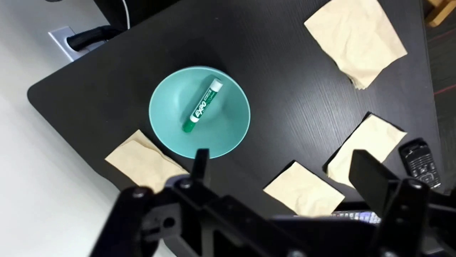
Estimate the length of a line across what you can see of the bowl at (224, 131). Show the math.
True size ≈ 17.3 cm
Edges: (149, 112), (250, 112)
Size in the image = 250 - 149 = 101 px
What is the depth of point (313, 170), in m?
0.592
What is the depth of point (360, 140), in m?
0.552
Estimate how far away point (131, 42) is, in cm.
44.3
